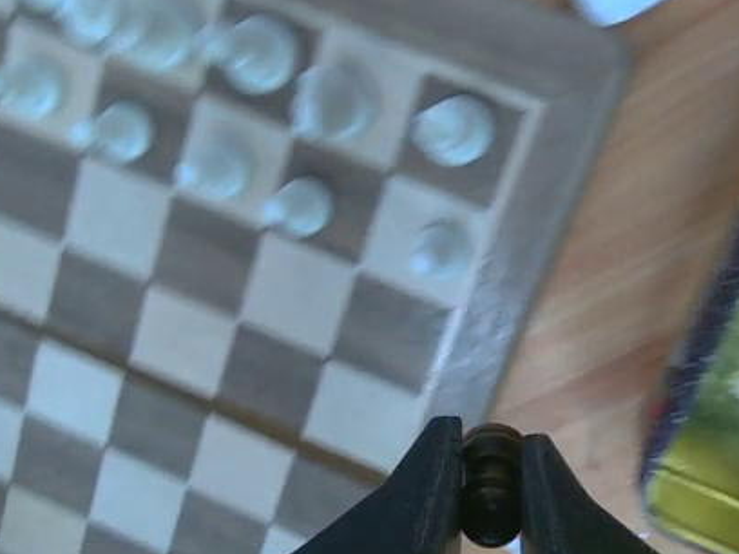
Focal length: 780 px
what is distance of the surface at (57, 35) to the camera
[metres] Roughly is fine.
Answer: About 0.25 metres.
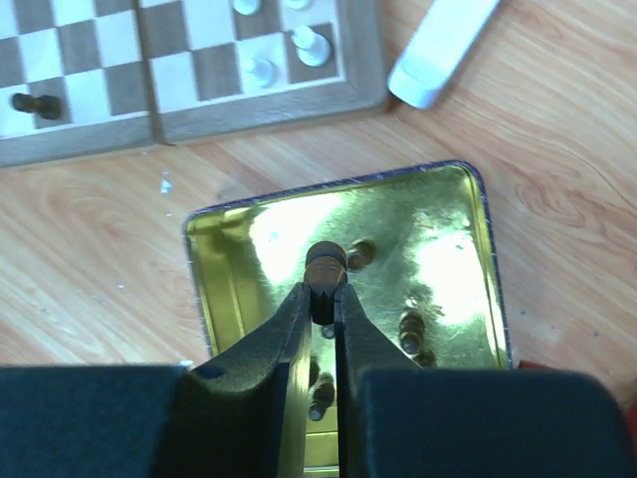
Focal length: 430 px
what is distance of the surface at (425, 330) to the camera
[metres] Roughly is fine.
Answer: About 0.28 metres.
